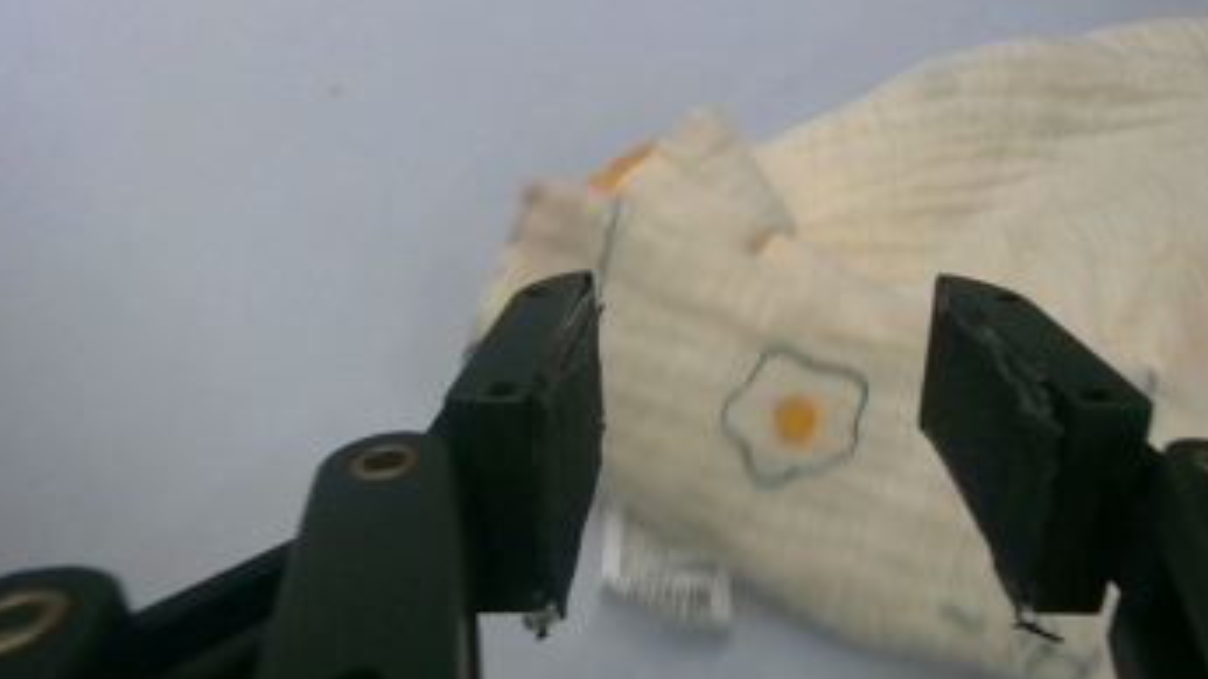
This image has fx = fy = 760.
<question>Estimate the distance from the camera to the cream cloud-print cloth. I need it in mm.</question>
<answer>230 millimeters</answer>
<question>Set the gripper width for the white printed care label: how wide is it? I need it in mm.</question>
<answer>15 millimeters</answer>
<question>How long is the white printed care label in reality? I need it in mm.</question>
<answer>33 millimeters</answer>
